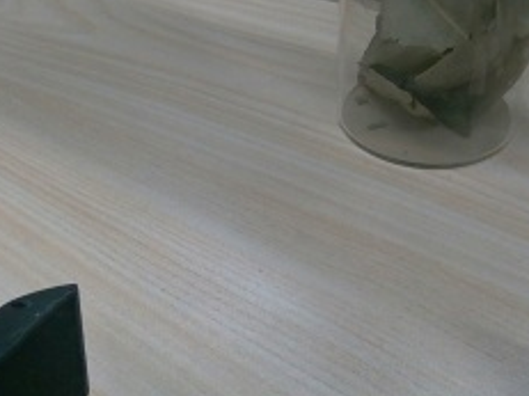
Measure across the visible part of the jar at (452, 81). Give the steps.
True size: about 5.5 cm
Endpoints: (340, 81), (518, 81)
Apparent size = 518 - 340 = 178 px
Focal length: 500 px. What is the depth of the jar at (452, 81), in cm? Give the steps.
Depth = focal length * true size / apparent size = 500 * 5.5 / 178 = 15.4 cm
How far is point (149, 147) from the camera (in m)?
0.187
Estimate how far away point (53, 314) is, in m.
0.072
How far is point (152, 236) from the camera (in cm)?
15.8
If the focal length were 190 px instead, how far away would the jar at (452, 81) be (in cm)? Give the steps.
Depth = focal length * true size / apparent size = 190 * 5.5 / 178 = 5.9 cm
